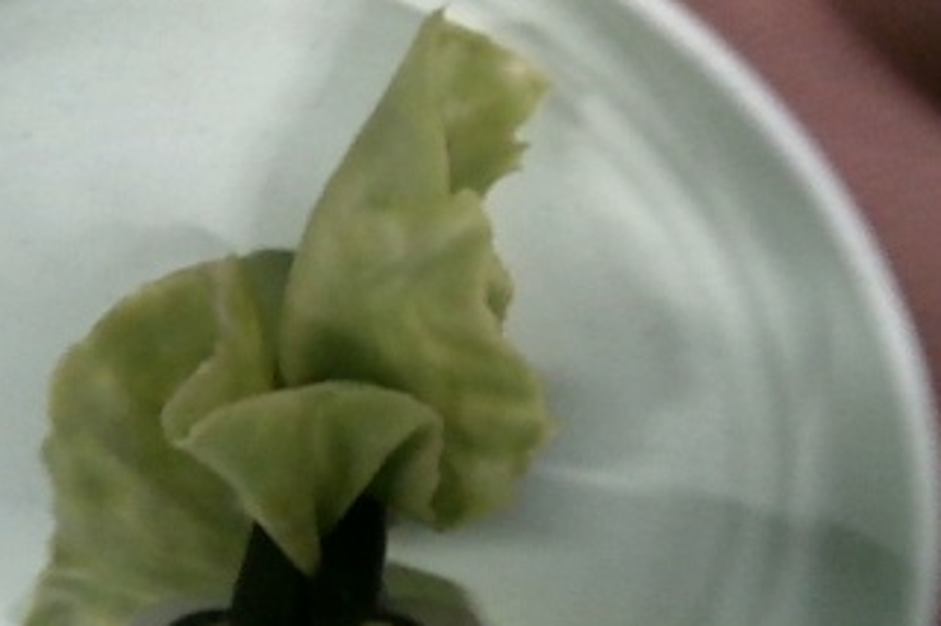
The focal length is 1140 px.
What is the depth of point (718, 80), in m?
0.127
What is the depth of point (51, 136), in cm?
15.1
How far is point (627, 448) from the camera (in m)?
0.153
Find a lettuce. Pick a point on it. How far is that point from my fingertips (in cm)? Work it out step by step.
Where the fingertips would meet: at (322, 587), depth ~ 16.4 cm
Lettuce: at (263, 386), depth ~ 14.7 cm
Ahead = object depth - fingertip depth = 14.7 - 16.4 = -1.7 cm
Right of the fingertips ~ -0.7 cm
Down from the fingertips ~ -3.3 cm
Straight-line distance = sqrt(ahead**2 + right**2 + down**2) = sqrt((-1.7)**2 + (-0.7)**2 + (-3.3)**2) = 3.8 cm
